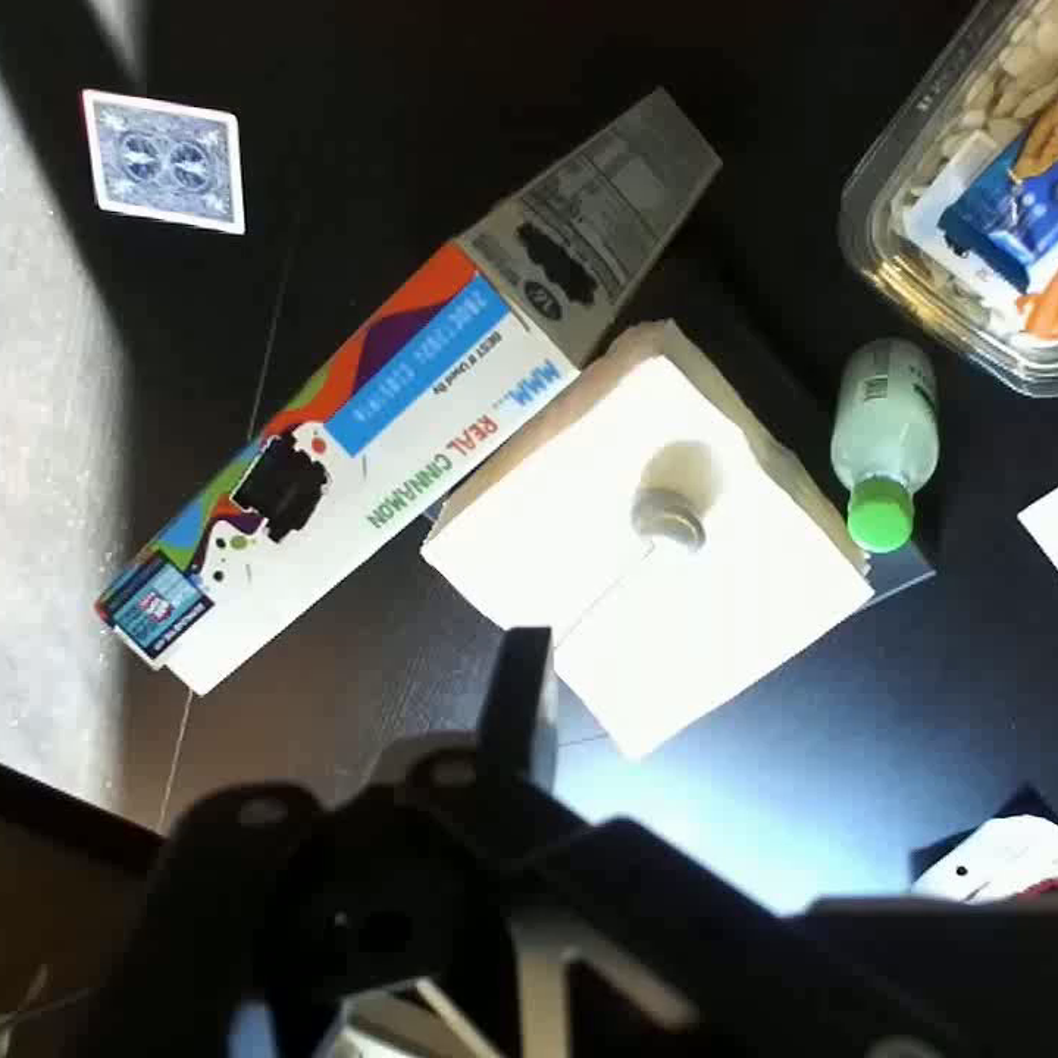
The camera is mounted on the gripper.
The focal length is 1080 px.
**Question:** How wide should I open the fingers to get around the playing card located at (166, 149)? Give it in cm.
**Answer:** 8.9

